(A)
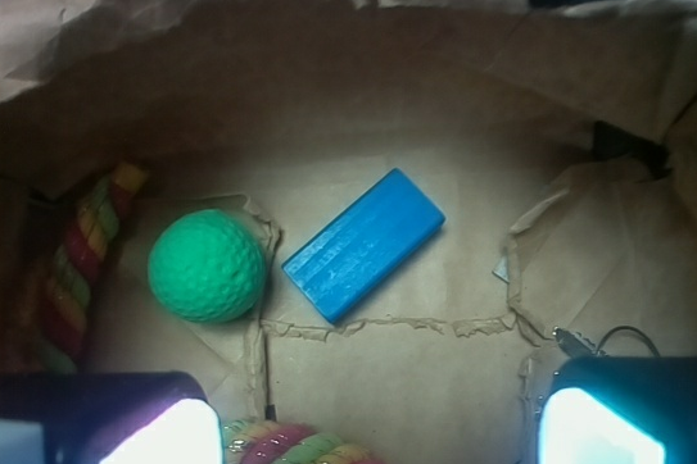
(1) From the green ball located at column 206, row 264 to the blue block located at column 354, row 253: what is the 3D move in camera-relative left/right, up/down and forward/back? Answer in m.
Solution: 0.05 metres right / 0.00 metres up / 0.03 metres forward
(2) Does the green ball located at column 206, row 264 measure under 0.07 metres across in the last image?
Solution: Yes
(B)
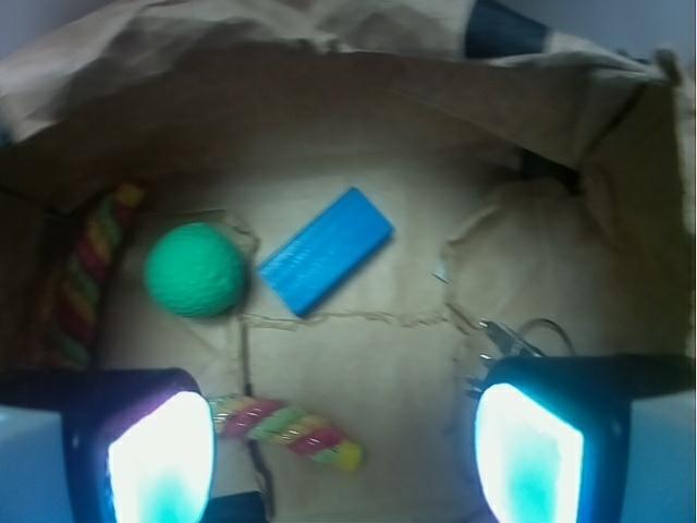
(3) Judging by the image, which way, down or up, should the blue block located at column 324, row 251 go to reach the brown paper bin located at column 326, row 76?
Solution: Up
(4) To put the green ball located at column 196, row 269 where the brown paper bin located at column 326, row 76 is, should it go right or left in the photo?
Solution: Right
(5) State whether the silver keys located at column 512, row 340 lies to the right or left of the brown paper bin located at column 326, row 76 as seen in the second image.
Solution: Right
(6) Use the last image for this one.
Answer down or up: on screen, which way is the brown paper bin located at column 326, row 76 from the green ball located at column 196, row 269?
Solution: Up
